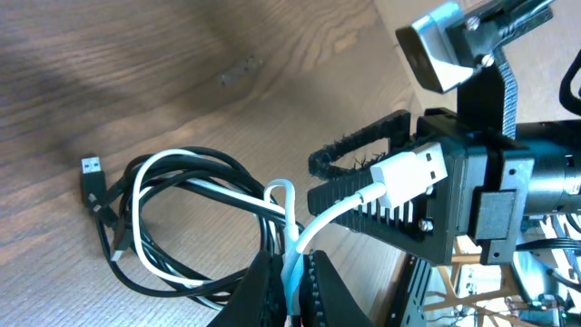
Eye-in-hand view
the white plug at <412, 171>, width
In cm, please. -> About 2.2 centimeters, judging by the image.
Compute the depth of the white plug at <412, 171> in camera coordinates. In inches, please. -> Its depth is about 5.5 inches.
